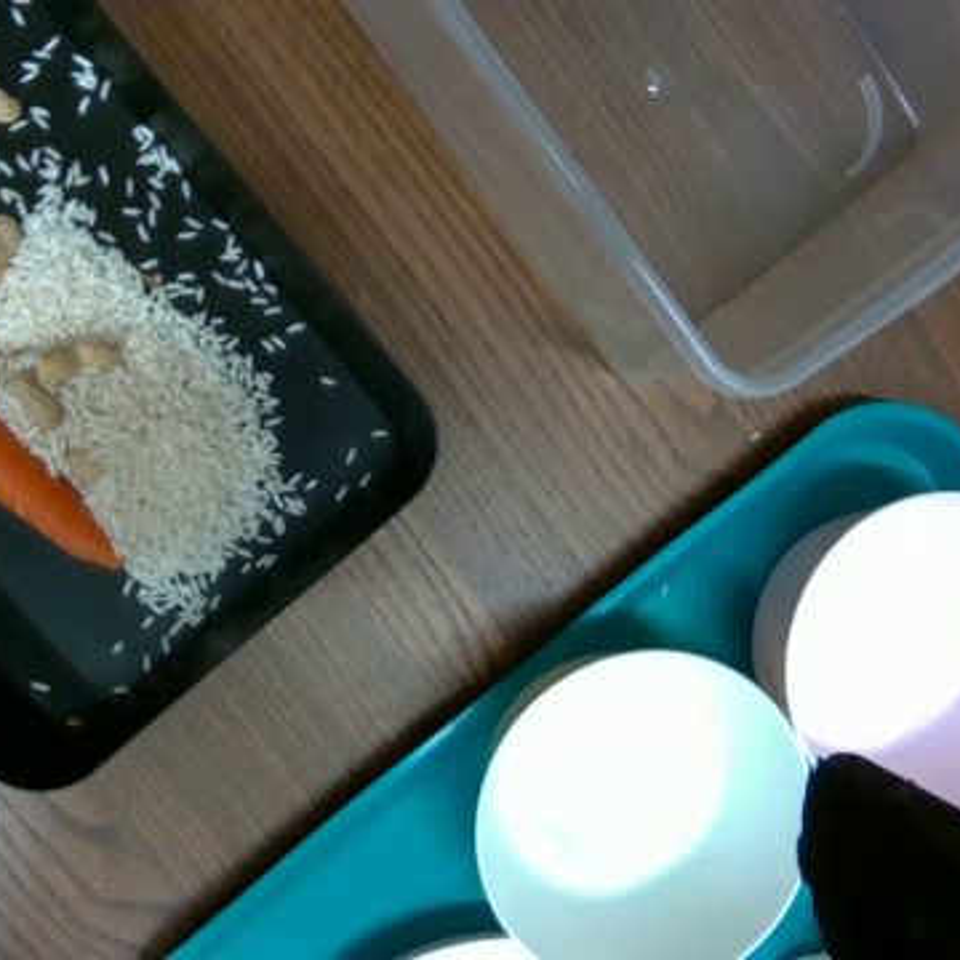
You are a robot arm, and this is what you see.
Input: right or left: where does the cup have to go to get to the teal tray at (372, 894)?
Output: Left
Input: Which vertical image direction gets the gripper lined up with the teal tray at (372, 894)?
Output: Down
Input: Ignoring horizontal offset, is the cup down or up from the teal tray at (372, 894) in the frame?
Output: Up
